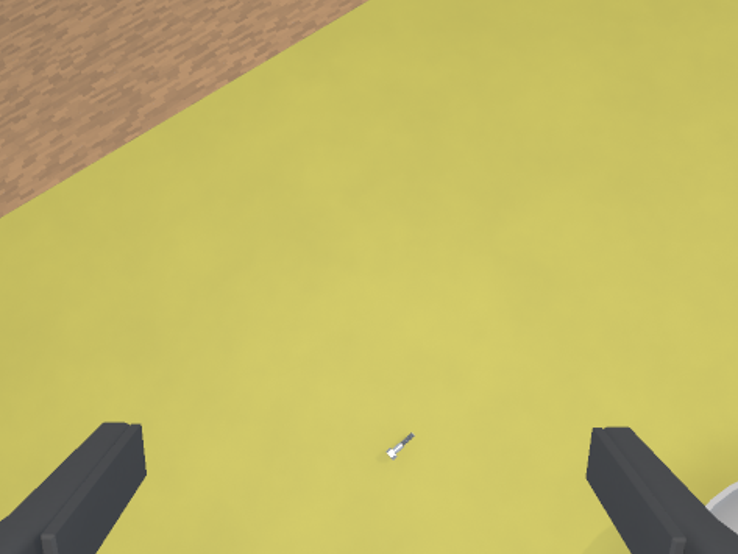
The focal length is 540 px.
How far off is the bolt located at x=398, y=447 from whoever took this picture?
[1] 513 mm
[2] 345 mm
[2] 345 mm
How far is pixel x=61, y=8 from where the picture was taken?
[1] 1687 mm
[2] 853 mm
[1] 1687 mm
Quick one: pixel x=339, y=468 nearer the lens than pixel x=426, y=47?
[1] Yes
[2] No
[1] Yes
